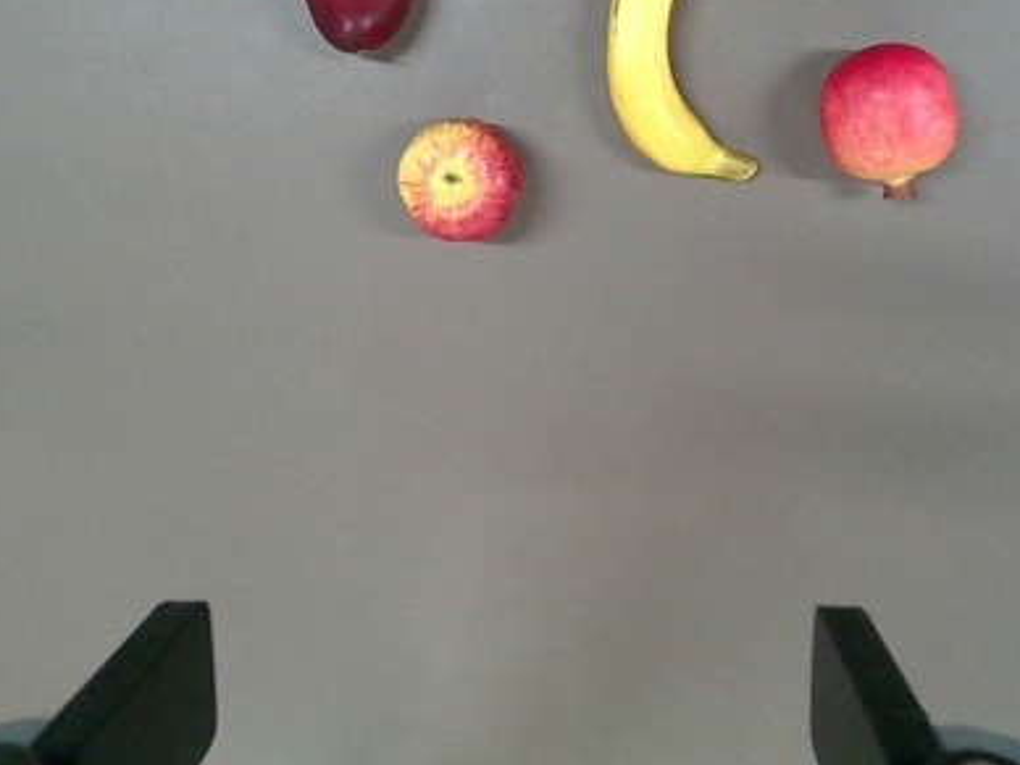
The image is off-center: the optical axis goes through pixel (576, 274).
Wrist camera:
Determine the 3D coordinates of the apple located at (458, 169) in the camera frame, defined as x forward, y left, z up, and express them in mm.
573, 66, 59
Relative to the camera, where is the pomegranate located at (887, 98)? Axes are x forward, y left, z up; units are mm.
549, -168, 95
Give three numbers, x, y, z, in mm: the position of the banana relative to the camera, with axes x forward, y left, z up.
590, -48, 89
